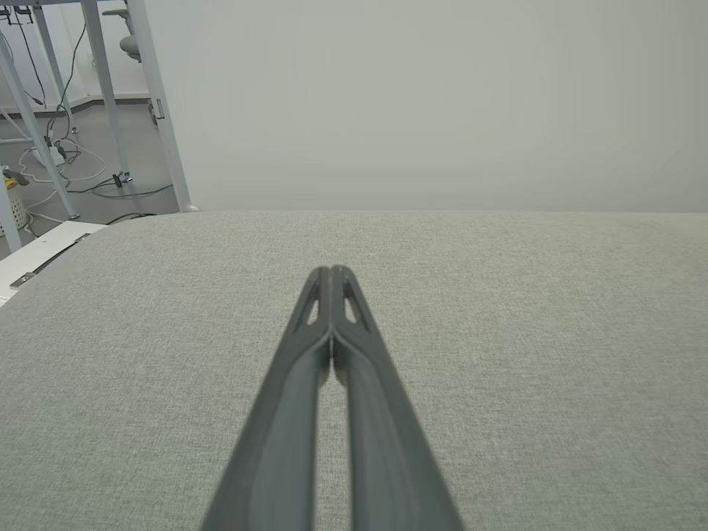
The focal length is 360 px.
[request] the surface at (167,394) or the surface at (505,82) nearer to camera
[reply] Looks like the surface at (167,394).
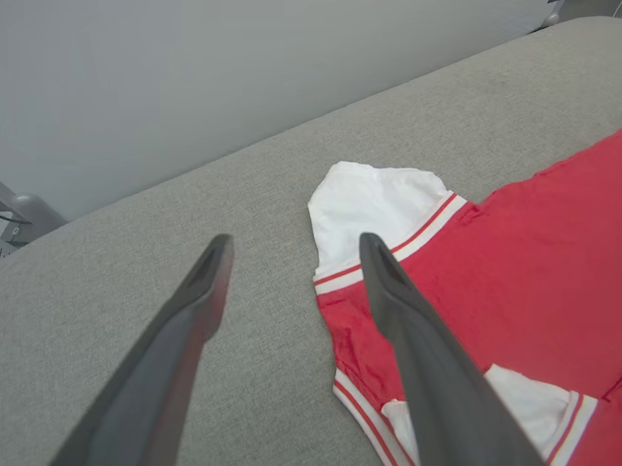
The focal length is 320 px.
[request] the surface at (316,139) or the surface at (284,321) nearer to camera
[reply] Looks like the surface at (284,321).
